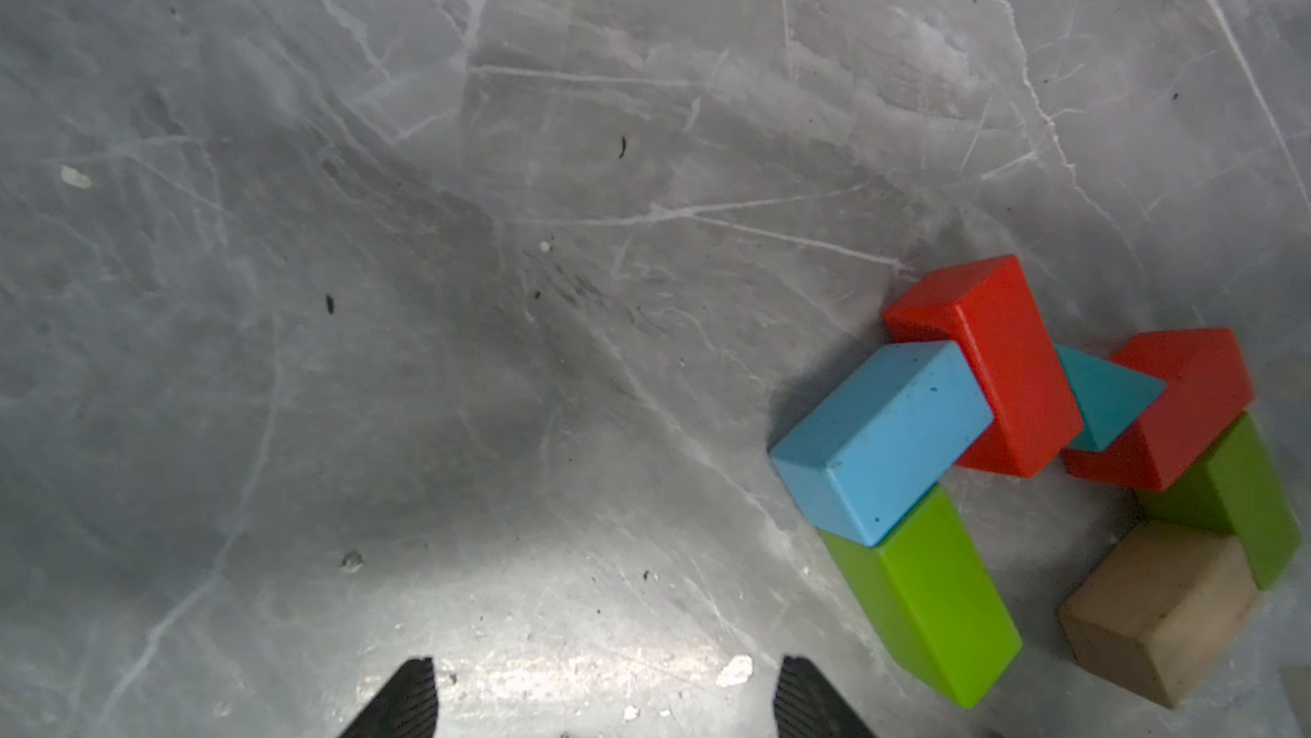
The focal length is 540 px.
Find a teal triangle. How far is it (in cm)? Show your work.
Location: (1113, 390)
Edge pixels: (1083, 449), (1112, 363)
Size in pixels = √((1112 − 1083)² + (449 − 363)²) = 91 px
Actual size ≈ 2.8 cm
Depth = focal length × actual size ÷ size in pixels = 540 × 2.8 ÷ 91 = 16.6 cm
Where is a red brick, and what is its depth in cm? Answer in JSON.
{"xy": [969, 304], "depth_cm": 15.9}
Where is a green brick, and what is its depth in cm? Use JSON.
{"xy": [921, 584], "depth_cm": 15.6}
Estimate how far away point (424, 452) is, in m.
0.14
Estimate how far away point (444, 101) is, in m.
0.14
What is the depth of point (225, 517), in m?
0.13
